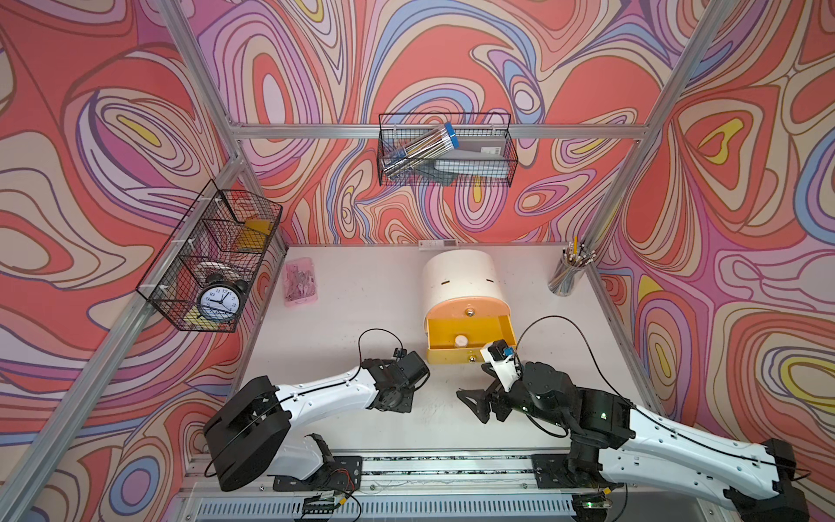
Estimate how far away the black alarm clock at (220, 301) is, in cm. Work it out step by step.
Edges: (213, 322), (226, 280)
Real span: about 9.0 cm
Span in pixels = sqrt((226 - 213)^2 + (322 - 280)^2) = 44 px
Focal length: about 320 px
Depth = focal length * real span / span in pixels = 320 * 9.0 / 44 = 65.5 cm
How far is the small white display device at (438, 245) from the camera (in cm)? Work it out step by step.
Edges: (417, 246), (458, 244)
Real span: about 15.6 cm
Span in pixels = sqrt((458 - 417)^2 + (246 - 244)^2) = 41 px
Depth = focal length * real span / span in pixels = 320 * 15.6 / 41 = 121.8 cm
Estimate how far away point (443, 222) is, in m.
1.197
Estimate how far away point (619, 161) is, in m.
1.009
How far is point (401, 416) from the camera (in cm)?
84.1
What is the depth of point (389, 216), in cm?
116.7
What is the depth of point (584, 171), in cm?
103.9
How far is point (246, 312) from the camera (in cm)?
102.3
